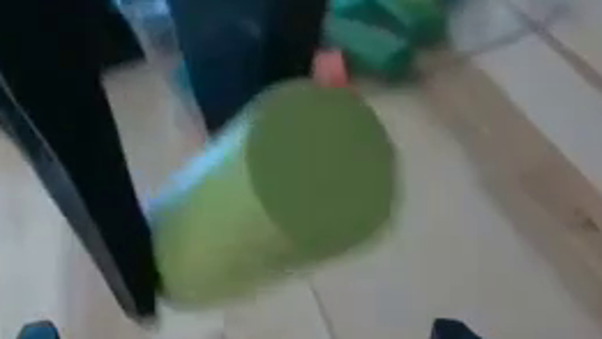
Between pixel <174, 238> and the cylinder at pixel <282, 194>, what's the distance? Looks like 33 millimeters.
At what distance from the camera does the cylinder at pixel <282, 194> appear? 119 millimeters.
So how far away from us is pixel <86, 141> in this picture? I'd estimate 135 millimeters.
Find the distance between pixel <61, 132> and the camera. Roughly 131 millimeters from the viewpoint.
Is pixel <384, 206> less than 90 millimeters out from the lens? no
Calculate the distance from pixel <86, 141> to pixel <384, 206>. Around 54 millimeters, point to point.
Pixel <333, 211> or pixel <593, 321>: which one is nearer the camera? Pixel <333, 211> is closer.
